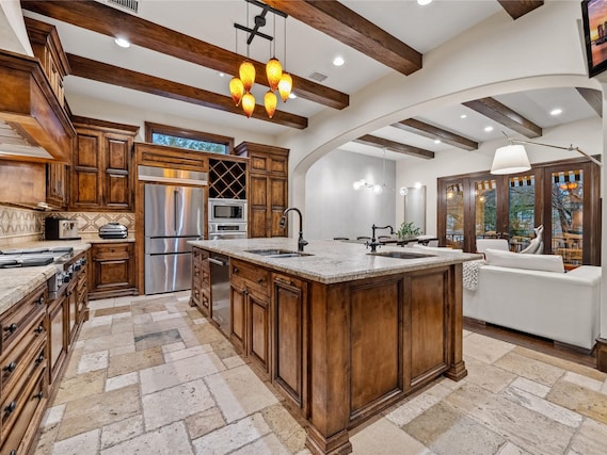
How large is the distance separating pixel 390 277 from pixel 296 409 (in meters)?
0.96

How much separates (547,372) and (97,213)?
19.5ft

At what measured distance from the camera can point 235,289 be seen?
243 centimetres

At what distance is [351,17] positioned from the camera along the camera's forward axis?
2.58 meters

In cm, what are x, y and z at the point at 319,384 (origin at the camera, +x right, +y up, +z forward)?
(8, -80, 146)

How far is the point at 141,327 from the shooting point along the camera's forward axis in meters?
3.23

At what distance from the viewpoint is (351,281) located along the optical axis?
4.93 feet

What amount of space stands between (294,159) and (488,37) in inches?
145

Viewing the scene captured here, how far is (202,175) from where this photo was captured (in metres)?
4.97

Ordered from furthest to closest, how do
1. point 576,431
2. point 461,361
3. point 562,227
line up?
1. point 562,227
2. point 461,361
3. point 576,431

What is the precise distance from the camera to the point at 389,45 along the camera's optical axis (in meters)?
2.92

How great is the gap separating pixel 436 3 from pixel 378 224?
255 inches

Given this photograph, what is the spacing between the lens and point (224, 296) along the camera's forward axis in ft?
9.05

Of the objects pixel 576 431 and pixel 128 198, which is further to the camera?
pixel 128 198

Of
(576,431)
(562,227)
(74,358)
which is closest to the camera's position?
(576,431)

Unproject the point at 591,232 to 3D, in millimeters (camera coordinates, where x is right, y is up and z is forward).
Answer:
(5418, -100, 5136)

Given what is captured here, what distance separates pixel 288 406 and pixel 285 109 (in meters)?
4.52

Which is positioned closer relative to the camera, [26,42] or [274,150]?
[26,42]

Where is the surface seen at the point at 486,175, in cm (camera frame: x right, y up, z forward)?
(439, 125, 663)

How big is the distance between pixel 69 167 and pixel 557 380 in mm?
5964

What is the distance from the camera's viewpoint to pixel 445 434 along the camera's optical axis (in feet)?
5.03

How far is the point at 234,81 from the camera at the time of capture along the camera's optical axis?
9.18 feet

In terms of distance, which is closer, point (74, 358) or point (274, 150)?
point (74, 358)
